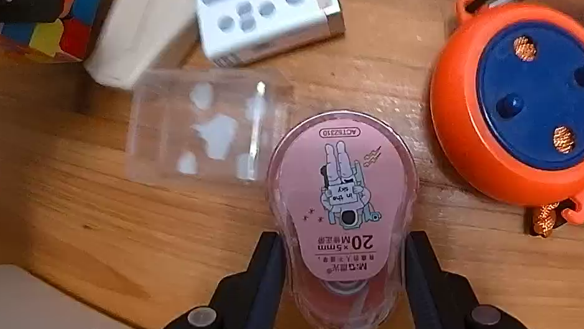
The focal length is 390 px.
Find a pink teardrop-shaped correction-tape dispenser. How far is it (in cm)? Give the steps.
Pixel: (342, 208)
Edges: (287, 250), (411, 220)
Size in pixels = √((411 - 287)² + (250 - 220)²) = 128 px
Real size ≈ 3.9 cm
Depth = focal length · real size / size in pixels = 390 · 3.9 / 128 = 11.9 cm
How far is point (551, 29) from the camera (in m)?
0.124
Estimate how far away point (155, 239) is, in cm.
15.9
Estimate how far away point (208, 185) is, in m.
0.160
